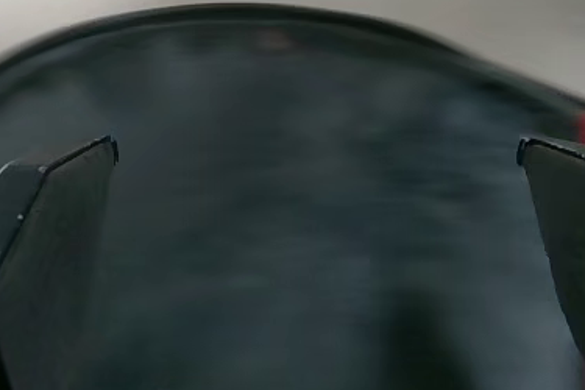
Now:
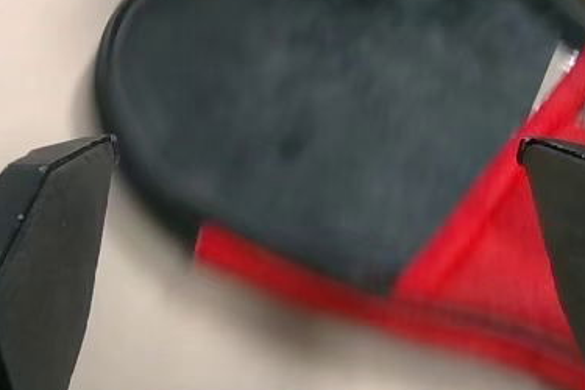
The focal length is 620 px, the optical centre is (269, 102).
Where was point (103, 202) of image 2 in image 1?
on the gripper
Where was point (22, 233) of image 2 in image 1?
on the gripper
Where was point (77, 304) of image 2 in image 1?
on the gripper
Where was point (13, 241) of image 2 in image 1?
on the gripper
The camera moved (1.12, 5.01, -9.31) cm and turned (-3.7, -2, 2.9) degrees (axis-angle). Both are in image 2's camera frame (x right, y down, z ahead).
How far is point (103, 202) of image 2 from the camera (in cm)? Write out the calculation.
Same point in image 1: it moves with the camera, so can't triangulate
Depth by eye ~ 10.1 cm
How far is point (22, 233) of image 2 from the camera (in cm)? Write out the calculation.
Same point in image 1: it moves with the camera, so can't triangulate
Depth by eye ~ 6.7 cm
